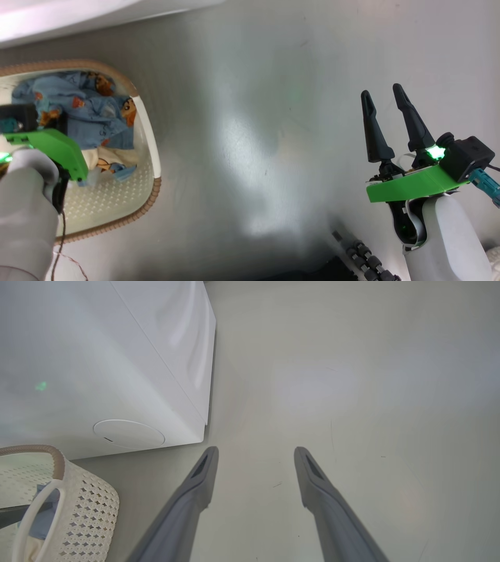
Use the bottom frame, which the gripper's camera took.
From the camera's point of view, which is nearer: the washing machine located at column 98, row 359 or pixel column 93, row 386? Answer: The closer one is the washing machine located at column 98, row 359.
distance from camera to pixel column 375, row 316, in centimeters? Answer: 46.2 cm or so.
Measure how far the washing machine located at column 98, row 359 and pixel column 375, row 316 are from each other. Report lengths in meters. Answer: I get 0.574 m.
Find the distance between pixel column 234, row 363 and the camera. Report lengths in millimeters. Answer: That's 481 mm.
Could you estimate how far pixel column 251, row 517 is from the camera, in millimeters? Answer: Roughly 290 mm.
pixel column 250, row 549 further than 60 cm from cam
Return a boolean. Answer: false
